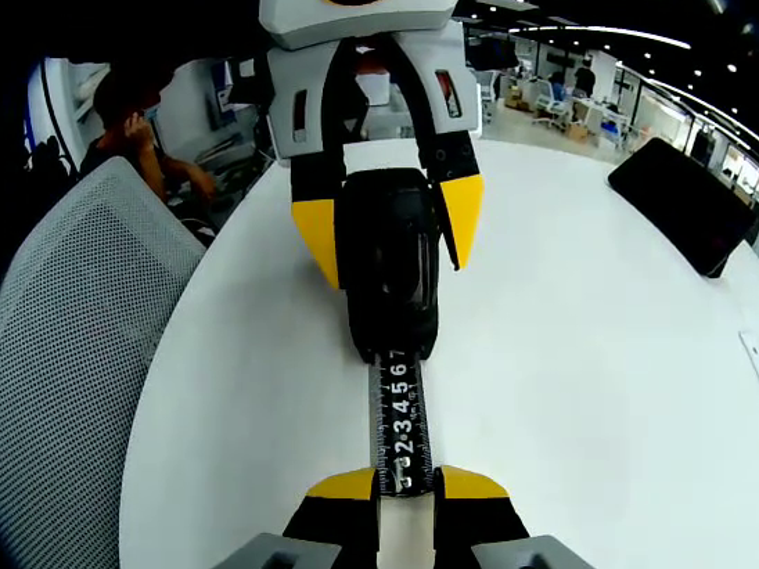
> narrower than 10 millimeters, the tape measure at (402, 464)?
nope
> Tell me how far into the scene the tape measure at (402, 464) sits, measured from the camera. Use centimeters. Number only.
11.6
